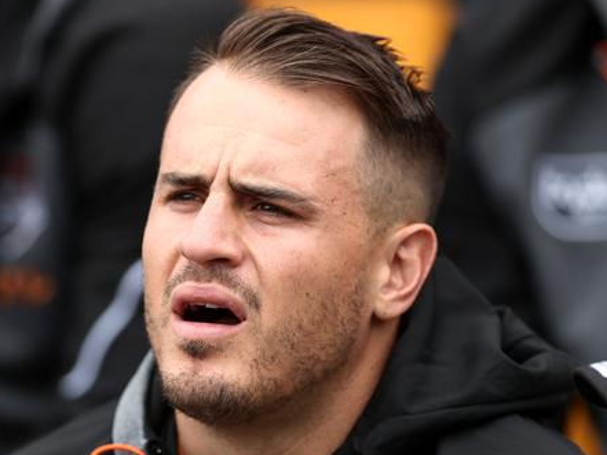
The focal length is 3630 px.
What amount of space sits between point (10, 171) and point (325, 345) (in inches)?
130

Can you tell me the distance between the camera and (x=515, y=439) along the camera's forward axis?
5831 mm

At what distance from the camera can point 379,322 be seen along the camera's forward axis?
6.05 meters

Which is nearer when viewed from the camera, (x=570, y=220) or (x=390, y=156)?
(x=390, y=156)

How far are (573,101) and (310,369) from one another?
2.73 metres

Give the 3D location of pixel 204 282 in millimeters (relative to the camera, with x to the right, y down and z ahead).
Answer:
(-155, 86, 5659)

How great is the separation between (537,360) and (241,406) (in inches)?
23.2

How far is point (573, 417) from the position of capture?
8123 millimetres

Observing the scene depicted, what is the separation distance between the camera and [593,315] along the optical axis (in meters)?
7.87

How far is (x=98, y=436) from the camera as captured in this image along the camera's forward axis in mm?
6383

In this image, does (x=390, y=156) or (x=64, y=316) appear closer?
(x=390, y=156)

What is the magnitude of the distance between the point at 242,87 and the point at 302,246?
36 cm

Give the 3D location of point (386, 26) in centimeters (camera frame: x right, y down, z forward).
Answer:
(22, -53, 957)

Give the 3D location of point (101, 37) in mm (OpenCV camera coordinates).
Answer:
(-491, -461, 8801)

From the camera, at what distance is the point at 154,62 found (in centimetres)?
876

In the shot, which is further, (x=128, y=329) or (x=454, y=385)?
(x=128, y=329)

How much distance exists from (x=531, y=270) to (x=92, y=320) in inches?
42.3

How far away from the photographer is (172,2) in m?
8.98

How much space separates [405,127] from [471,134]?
245cm

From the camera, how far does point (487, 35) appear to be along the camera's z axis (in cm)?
855

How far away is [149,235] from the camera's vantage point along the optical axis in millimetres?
5947
